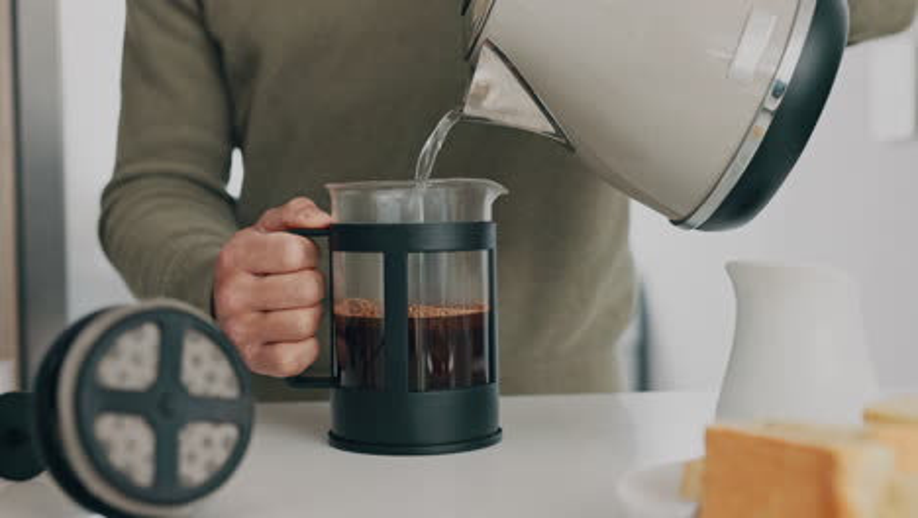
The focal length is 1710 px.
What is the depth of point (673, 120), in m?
1.056
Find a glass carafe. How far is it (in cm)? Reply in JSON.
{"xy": [428, 287], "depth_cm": 108.9}
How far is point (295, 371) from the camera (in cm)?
113.5
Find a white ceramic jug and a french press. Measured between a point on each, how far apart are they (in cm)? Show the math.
White ceramic jug: at (797, 346), depth ≈ 100.2 cm
French press: at (412, 316), depth ≈ 108.1 cm
Gap across the image ≈ 22.8 cm
Depth gap = 108.1 - 100.2 = 7.9 cm
Distance = sqrt(gap across the image^2 + depth gap^2) = sqrt(22.8^2 + 7.9^2) = 24.1 cm
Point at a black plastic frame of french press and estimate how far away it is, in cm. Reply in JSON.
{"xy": [395, 399], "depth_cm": 108.1}
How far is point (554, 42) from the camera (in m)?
1.054
